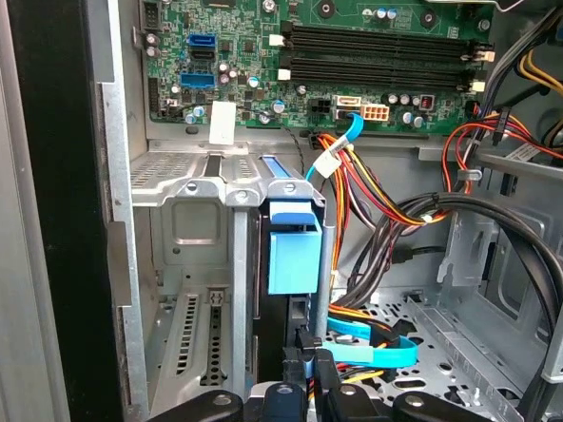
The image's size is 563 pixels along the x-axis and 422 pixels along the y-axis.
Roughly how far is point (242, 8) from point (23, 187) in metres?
0.204

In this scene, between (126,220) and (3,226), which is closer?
(126,220)

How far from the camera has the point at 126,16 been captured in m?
0.214

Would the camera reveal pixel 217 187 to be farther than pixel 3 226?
No

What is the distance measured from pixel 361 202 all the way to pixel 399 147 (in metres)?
0.064

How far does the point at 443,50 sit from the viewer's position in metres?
0.270

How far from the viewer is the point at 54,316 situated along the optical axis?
0.412 feet

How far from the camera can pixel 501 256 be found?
326 millimetres

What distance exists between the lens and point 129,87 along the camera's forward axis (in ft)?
0.747

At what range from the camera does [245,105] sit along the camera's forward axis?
26.5cm

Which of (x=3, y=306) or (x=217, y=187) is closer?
(x=217, y=187)

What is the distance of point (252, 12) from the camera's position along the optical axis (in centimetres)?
25.1

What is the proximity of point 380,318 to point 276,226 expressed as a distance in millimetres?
202

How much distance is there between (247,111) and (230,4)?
0.069 m

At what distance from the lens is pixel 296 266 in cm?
15.2

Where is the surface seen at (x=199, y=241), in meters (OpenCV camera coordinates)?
(-0.067, 0.025, 0.305)

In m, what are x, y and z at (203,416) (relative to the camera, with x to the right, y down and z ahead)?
(-0.019, 0.051, 0.091)
